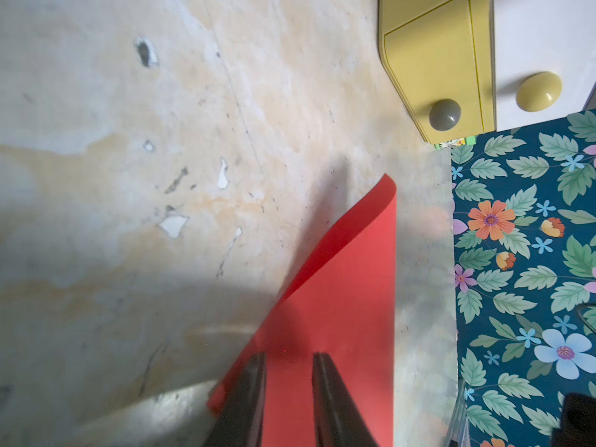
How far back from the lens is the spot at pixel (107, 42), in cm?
Its depth is about 6.4 cm.
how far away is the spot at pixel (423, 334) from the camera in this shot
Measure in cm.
I'd estimate 29.3 cm.
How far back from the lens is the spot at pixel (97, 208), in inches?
2.4 in or so.
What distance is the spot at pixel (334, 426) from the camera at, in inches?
Somewhere near 2.4 in.
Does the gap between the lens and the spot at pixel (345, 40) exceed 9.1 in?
no
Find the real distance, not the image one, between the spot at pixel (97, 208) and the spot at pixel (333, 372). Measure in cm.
That's roughly 8.1 cm.
